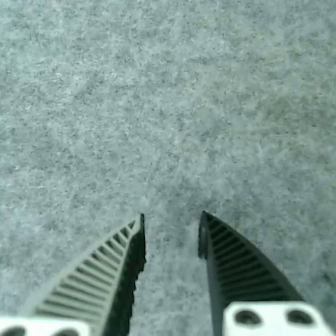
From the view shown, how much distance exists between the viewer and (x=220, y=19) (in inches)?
7.12

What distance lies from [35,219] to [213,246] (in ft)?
0.338

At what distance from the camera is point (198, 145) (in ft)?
0.553

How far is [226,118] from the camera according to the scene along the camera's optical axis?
17.1 centimetres

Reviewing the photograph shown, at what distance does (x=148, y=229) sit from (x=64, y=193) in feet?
0.157

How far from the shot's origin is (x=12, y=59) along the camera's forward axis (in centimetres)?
17.9

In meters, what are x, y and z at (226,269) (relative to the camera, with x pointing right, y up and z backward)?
(0.017, -0.030, -0.093)

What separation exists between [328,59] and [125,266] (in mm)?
159

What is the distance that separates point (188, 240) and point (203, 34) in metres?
0.115

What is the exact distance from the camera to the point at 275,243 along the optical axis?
0.526ft

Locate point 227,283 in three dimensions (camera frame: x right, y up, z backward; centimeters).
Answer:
(1.7, -3.2, -8.7)

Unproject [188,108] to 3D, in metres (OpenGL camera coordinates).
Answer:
(0.011, 0.033, -0.172)

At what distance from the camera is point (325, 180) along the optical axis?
164 millimetres

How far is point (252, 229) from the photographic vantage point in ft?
0.530

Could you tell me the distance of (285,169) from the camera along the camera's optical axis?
6.52 inches

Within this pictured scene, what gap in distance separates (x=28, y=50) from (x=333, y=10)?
6.93 inches

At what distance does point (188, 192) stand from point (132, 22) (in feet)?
0.338

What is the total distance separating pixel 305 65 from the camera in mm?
176
